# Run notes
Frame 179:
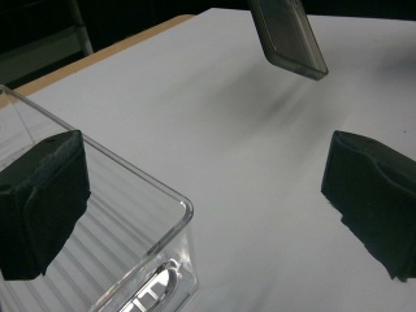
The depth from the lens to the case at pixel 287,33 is 26.1 centimetres.
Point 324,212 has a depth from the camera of 22.3 centimetres.
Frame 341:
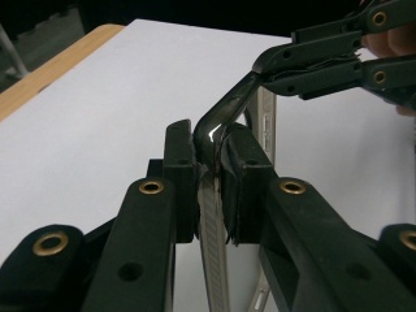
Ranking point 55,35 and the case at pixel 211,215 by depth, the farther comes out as point 55,35.
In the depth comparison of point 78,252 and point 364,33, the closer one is point 78,252.
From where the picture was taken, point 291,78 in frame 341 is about 12.1 centimetres away.
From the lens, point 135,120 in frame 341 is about 37.0 centimetres away.
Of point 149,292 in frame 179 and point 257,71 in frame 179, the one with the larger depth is point 257,71 in frame 179.
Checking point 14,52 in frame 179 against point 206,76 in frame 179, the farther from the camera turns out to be point 14,52 in frame 179.
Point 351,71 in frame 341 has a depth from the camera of 12.2 centimetres.
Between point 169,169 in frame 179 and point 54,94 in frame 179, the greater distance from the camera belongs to point 54,94 in frame 179.
